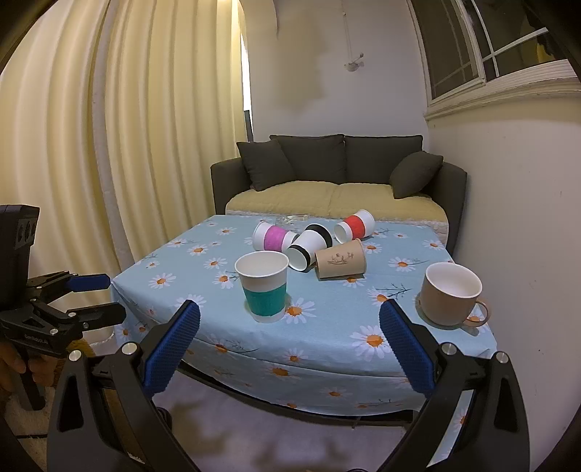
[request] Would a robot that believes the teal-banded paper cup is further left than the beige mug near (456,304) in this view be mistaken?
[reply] No.
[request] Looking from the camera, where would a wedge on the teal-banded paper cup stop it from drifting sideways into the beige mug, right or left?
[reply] Right.
